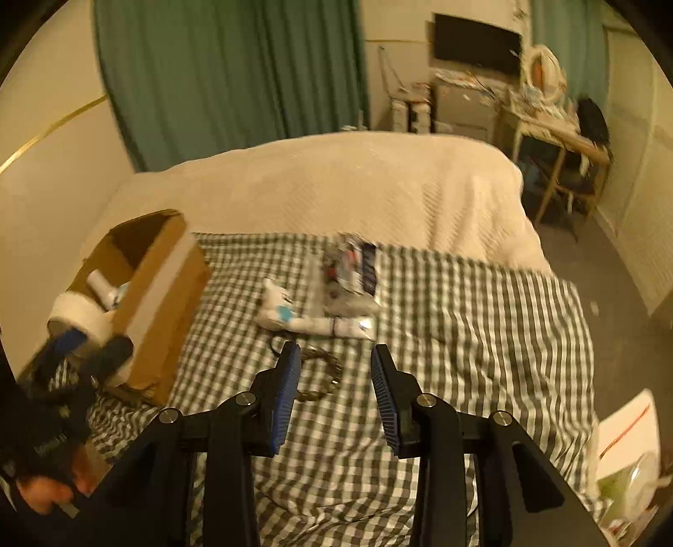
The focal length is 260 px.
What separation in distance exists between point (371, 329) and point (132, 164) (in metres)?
1.26

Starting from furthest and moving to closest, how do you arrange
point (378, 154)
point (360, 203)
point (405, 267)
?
point (378, 154)
point (360, 203)
point (405, 267)

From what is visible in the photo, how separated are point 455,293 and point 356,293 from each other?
145mm

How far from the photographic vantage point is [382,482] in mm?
200

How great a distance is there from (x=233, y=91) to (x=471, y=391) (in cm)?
213.9

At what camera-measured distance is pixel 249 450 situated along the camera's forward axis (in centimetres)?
6.1

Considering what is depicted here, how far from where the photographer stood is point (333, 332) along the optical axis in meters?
0.33

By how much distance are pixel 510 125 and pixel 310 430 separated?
7.086 ft

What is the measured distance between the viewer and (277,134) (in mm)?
2270

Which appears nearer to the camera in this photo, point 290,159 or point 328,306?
point 328,306

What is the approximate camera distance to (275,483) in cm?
20.7

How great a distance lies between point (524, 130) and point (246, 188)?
6.091ft

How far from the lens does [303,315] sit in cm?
36.5

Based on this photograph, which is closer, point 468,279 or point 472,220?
point 468,279

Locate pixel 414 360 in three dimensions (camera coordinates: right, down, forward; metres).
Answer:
(0.097, 0.108, 0.303)

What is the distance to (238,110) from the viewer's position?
1582mm

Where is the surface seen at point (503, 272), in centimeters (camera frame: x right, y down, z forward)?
(25.9, -0.3, 34.4)

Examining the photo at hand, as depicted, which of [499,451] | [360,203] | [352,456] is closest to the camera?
[499,451]

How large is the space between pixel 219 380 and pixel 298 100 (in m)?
2.40

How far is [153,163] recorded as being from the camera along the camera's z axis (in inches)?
39.33

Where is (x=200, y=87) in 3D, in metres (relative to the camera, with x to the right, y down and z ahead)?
(-0.845, -1.172, 1.157)

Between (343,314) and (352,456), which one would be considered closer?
(352,456)

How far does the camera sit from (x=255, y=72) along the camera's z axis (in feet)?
5.46
